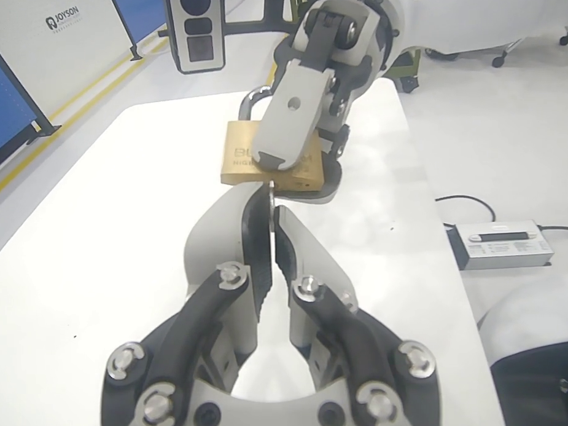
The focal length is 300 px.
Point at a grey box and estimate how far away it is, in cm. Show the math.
Location: (501, 245)
Opposite edges: (497, 221), (500, 268)
Size in pixels = sqrt((500 - 497)^2 + (268 - 221)^2) = 47 px
Actual size ≈ 14.9 cm
Distance from the camera = focal length * actual size / size in pixels = 300 * 14.9 / 47 = 95.1 cm
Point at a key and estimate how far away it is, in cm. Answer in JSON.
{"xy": [272, 193], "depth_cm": 12.5}
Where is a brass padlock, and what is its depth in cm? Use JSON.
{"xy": [243, 158], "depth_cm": 12.5}
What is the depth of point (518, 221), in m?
0.91
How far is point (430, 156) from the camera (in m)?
1.32
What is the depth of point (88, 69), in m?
2.47
